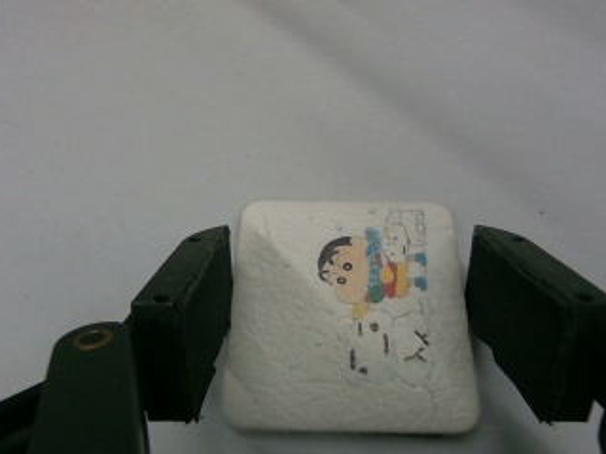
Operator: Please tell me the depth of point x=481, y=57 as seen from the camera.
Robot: 14.4 cm.
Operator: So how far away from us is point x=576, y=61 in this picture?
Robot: 14.2 cm.
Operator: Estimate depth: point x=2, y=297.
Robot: 11.2 cm.
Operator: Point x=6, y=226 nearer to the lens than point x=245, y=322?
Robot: No.
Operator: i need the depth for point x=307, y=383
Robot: 9.6 cm.
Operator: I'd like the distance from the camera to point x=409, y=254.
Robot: 10.8 cm.
